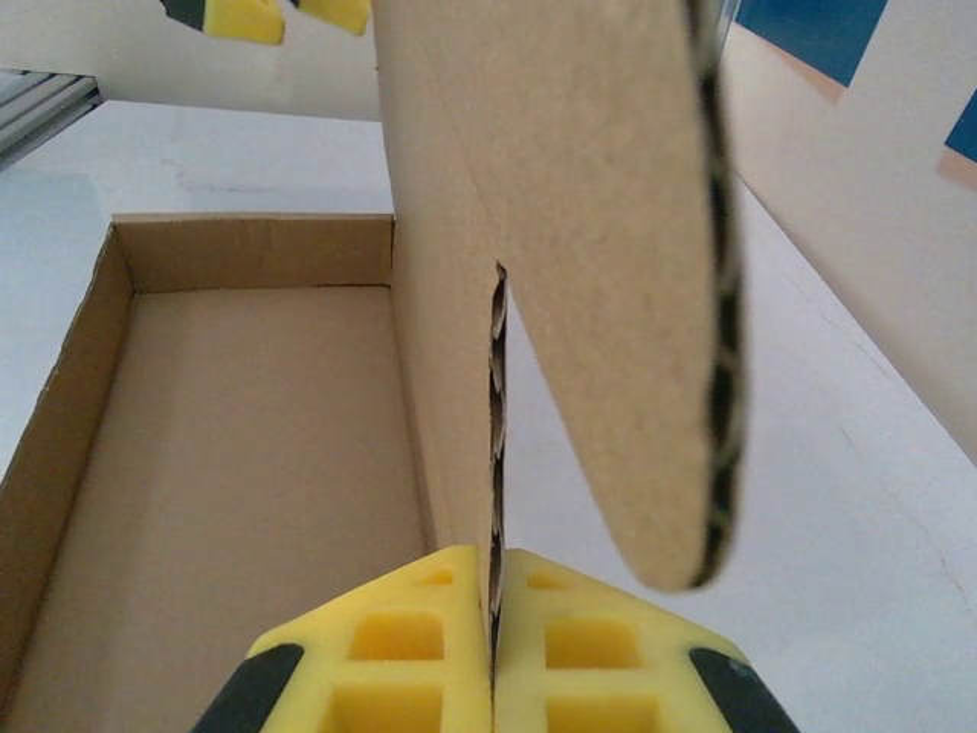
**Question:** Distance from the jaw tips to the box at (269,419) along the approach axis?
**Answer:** 19.6 cm

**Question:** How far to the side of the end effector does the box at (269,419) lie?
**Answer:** left: 11.6 cm

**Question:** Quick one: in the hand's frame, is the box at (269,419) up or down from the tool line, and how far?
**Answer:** down: 9.2 cm

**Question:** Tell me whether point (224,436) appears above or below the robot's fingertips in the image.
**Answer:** above

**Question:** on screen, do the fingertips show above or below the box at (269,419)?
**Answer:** below

